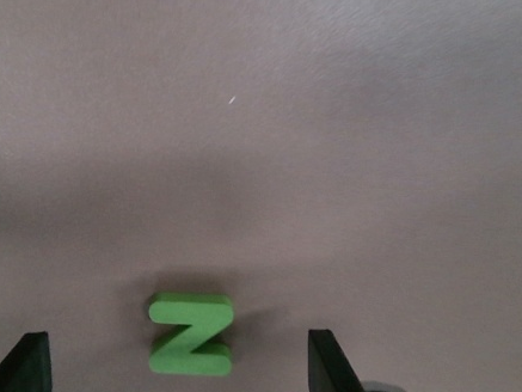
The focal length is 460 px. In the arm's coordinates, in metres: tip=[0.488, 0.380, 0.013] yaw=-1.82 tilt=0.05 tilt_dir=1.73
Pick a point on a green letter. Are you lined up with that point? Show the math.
Green letter: pixel (189, 334)
Where the gripper would land: (182, 325)
Offset right in the image: about 0.002 m
Offset up in the image: about -0.004 m
Image right, in the arm's axes = (cos(yaw), sin(yaw)) = (cos(-1.82), sin(-1.82)) = (-0.247, -0.969)
Image up, in the arm's axes = (-sin(yaw), cos(yaw)) = (0.969, -0.247)
Move = offset right * image right + offset up * image up = 0.002 * (-0.247, -0.969) + (-0.004) * (0.969, -0.247) = (-0.004, -0.001) m
New position = tip + move = (0.488, 0.380) + (-0.004, -0.001) = (0.484, 0.379) m
Length of the move = sqrt((-0.004)^2 + (-0.001)^2) = 0.004 m
Lined up (within 0.02 m)? 0.004 < 0.02, so yes
